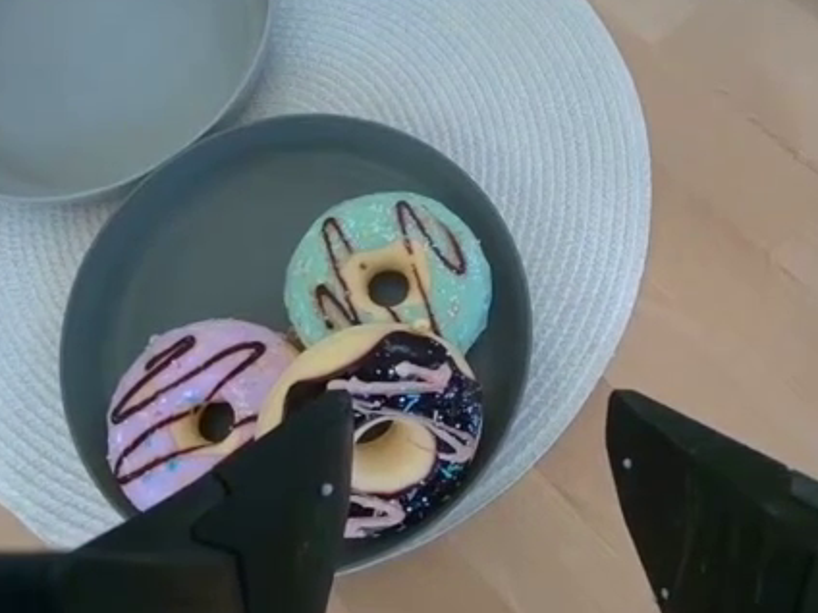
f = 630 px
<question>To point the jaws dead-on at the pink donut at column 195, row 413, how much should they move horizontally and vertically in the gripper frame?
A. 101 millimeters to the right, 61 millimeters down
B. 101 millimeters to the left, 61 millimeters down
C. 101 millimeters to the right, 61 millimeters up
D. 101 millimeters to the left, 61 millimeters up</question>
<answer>B</answer>
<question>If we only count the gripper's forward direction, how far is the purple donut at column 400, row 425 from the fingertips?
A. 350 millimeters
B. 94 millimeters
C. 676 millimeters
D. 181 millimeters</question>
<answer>B</answer>
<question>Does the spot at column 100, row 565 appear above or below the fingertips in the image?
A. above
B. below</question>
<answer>B</answer>
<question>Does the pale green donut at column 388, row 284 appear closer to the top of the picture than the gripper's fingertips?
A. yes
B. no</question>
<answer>A</answer>
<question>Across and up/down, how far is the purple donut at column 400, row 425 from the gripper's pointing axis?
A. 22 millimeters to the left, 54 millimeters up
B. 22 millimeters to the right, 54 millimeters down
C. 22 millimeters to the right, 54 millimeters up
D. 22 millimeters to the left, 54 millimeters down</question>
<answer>D</answer>
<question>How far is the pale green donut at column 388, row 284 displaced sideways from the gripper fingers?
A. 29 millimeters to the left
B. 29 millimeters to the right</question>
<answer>A</answer>
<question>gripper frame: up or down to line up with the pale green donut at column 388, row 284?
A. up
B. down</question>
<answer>B</answer>
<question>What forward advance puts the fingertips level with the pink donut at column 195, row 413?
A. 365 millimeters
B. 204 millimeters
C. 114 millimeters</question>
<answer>C</answer>
